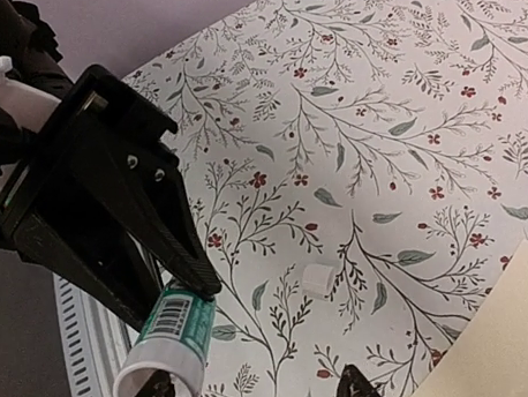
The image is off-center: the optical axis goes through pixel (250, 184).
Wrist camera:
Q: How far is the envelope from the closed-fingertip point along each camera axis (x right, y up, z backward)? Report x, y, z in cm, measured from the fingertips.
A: (19.7, -9.8, -11.7)
